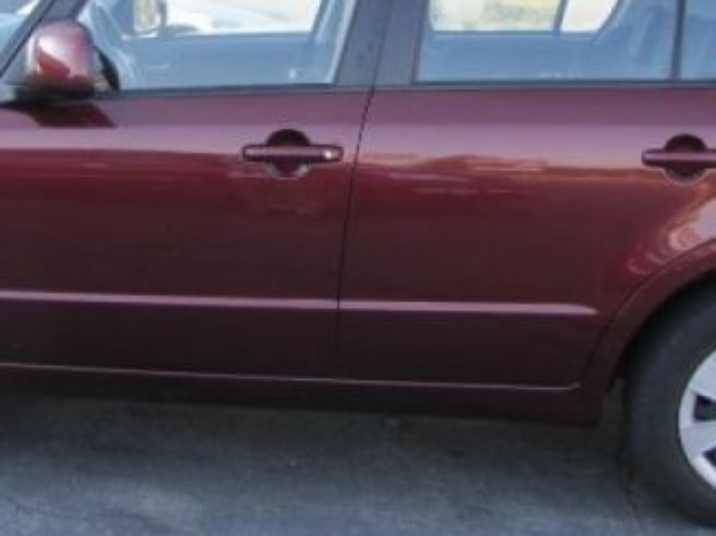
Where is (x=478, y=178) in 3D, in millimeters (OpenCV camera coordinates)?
(305, -229, 3571)

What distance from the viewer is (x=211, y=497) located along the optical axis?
3.90 meters

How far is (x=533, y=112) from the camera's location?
3592 millimetres

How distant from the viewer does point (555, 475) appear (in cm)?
421

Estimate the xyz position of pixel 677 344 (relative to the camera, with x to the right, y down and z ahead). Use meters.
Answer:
(0.83, 0.20, 3.71)

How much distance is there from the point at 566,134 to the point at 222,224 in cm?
91

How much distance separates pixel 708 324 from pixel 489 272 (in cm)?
58

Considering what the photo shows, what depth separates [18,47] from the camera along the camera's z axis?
3.68 meters

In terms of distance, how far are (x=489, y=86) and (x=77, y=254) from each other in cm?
116

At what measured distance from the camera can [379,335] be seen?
12.1 feet

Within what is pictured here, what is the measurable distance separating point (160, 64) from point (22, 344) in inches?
33.0

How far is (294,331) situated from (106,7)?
3.32 ft

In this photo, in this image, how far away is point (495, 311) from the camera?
3662 millimetres

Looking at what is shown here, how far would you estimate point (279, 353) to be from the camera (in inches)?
146

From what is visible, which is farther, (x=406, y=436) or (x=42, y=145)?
(x=406, y=436)

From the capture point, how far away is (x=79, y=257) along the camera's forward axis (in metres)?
3.64

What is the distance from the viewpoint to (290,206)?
11.7ft

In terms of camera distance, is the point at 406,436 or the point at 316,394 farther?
the point at 406,436

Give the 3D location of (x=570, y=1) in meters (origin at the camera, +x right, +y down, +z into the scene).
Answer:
(0.57, -0.72, 3.78)

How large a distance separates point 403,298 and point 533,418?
504mm
